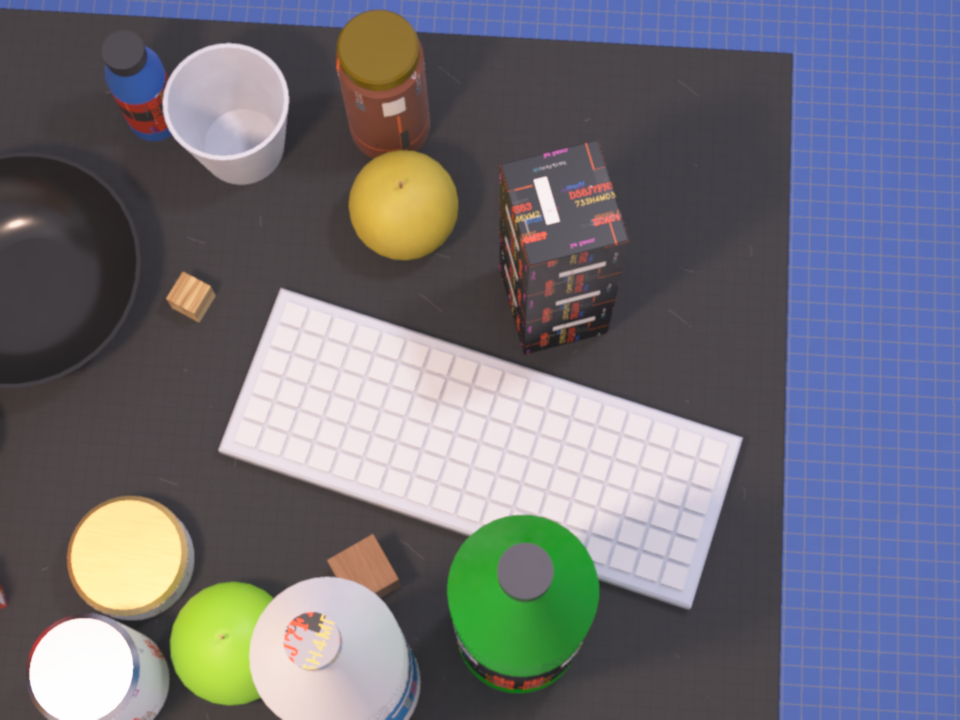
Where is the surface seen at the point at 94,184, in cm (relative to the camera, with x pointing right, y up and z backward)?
(-28.5, 13.0, -124.6)

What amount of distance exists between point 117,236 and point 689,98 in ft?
1.473

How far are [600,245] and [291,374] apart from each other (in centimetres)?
29.2

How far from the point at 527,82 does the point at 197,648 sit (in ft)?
1.646

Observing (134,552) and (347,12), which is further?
(347,12)

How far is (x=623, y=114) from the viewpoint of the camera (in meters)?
1.302

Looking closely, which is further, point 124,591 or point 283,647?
point 124,591

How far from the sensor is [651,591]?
1.193m

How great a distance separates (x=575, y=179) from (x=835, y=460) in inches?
48.03

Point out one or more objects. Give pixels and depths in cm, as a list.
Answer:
- jar [383,83]: 115.6 cm
- cup [229,111]: 130.1 cm

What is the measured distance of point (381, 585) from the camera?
1.173m

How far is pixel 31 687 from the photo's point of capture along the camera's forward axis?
1.086m

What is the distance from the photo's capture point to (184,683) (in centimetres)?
114.8

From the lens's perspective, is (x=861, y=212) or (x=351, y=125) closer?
(x=351, y=125)

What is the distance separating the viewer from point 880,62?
233.2cm

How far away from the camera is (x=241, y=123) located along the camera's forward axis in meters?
1.299

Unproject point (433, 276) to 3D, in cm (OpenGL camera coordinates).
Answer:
(-3.5, 6.3, -126.9)

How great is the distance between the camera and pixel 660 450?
3.989 ft
